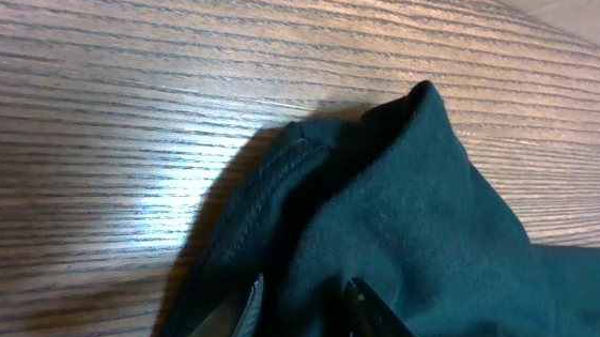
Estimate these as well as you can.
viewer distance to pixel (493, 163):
20 cm
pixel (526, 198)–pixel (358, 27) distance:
15 cm
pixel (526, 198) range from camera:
21 cm
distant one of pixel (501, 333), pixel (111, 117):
Pixel (501, 333)
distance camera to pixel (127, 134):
11 cm
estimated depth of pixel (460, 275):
14 cm
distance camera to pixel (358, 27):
16 cm
